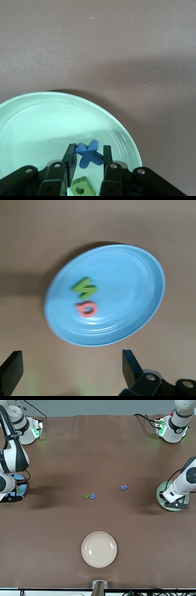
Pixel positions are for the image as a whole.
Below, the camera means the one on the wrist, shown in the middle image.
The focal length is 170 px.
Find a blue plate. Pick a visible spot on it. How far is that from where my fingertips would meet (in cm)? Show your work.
Where the fingertips would meet: pixel (72, 353), depth ≈ 16.4 cm
Blue plate: pixel (135, 282), depth ≈ 28.8 cm
Ahead = object depth - fingertip depth = 28.8 - 16.4 = 12.4 cm
Right of the fingertips ≈ 9.9 cm
Down from the fingertips ≈ -7.5 cm
Distance = √(ahead² + right² + down²) = √(12.4² + 9.9² + (-7.5)²) = 17.6 cm
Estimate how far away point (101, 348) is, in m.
0.371
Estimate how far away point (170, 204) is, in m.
0.235
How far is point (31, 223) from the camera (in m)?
0.207
